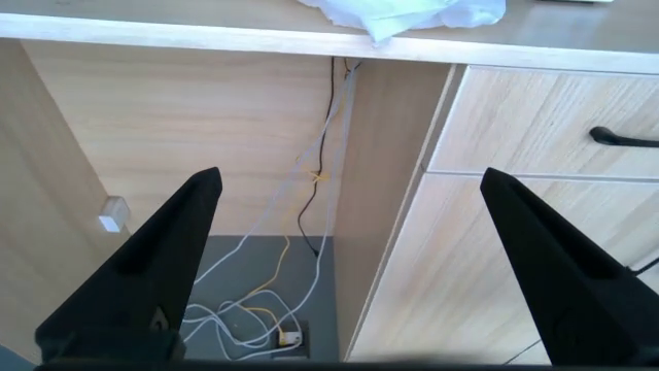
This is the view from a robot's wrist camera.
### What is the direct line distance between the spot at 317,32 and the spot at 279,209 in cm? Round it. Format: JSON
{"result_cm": 93}

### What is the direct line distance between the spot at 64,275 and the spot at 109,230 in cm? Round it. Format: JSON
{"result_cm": 19}

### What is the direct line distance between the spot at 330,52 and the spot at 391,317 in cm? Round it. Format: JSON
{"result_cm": 55}

